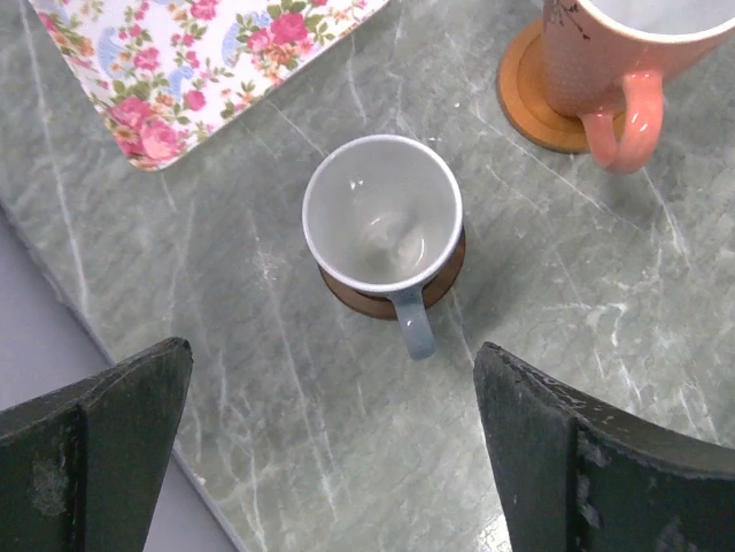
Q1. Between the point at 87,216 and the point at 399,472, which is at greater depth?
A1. the point at 87,216

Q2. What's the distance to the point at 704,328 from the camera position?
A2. 27.8cm

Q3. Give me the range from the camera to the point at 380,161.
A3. 23.7cm

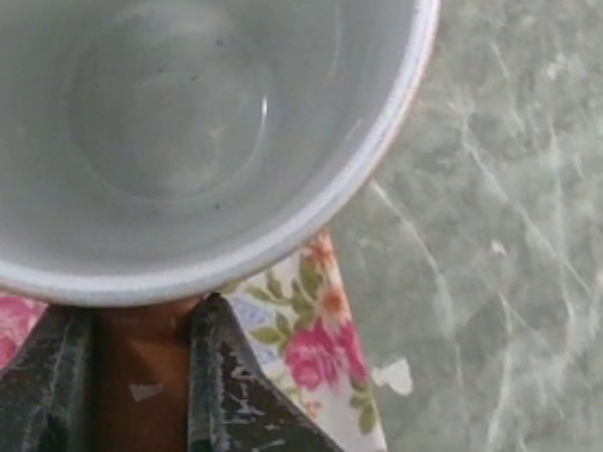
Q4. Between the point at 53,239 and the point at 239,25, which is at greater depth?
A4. the point at 239,25

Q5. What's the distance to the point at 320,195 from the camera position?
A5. 11.2cm

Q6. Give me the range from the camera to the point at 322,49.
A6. 15.1cm

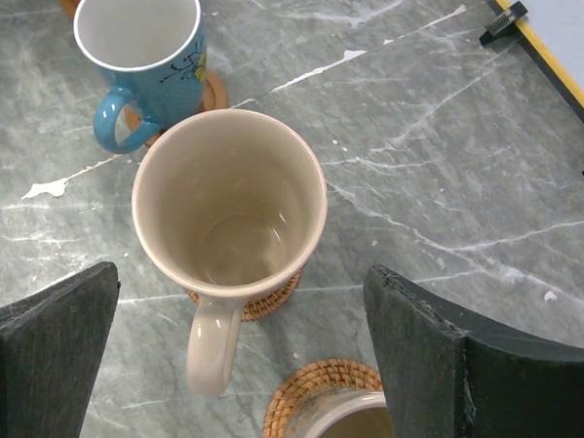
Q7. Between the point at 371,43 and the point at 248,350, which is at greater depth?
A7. the point at 371,43

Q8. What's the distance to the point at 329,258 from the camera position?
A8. 34.1cm

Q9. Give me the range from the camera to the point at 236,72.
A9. 38.4cm

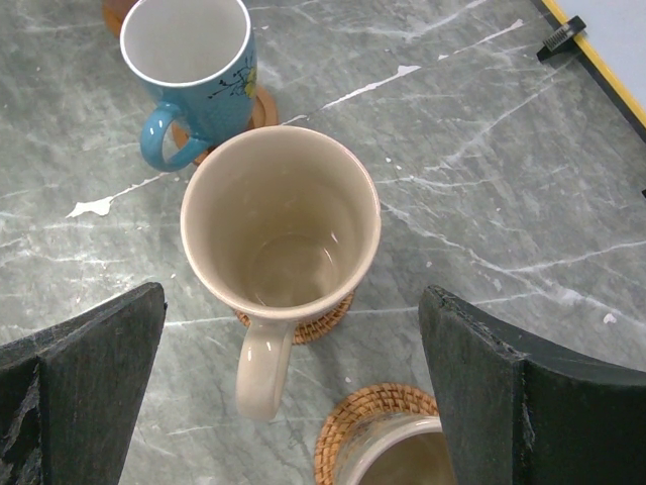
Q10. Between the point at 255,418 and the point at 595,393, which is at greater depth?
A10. the point at 255,418

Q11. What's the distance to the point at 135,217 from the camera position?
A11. 34.9cm

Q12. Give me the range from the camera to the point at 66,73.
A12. 38.5cm

